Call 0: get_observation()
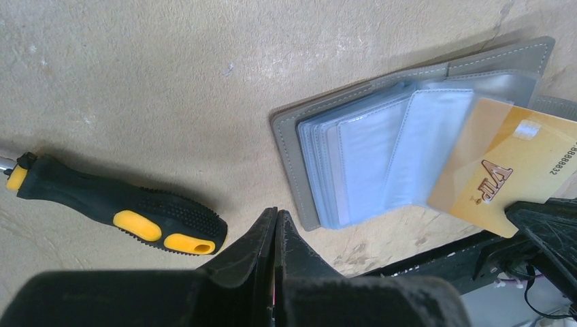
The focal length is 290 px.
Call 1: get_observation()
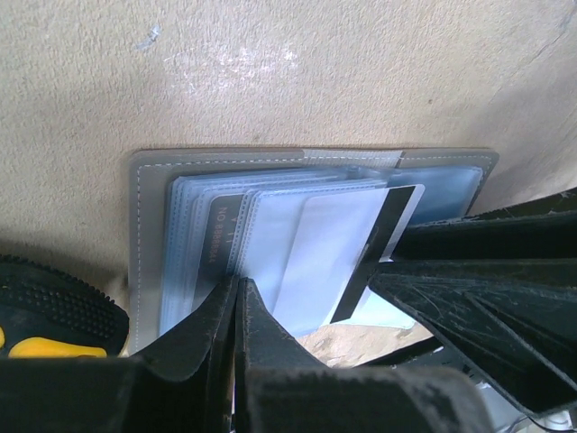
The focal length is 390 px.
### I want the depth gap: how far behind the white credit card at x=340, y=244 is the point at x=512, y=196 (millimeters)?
61 mm

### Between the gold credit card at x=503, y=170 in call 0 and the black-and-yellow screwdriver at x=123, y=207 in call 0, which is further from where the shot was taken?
The gold credit card

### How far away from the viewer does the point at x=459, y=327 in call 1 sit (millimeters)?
159 mm

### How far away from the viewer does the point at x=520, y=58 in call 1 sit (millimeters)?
153 mm

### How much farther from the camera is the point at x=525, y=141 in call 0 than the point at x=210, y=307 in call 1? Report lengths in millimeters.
48 mm

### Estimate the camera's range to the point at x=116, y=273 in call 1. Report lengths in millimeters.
135 mm

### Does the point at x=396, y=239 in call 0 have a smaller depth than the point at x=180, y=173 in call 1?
No

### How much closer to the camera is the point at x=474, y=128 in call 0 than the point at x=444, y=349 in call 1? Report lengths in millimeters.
159 mm

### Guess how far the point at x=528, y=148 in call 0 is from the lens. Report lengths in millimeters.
152 mm

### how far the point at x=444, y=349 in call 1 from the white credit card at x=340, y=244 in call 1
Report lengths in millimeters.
223 mm

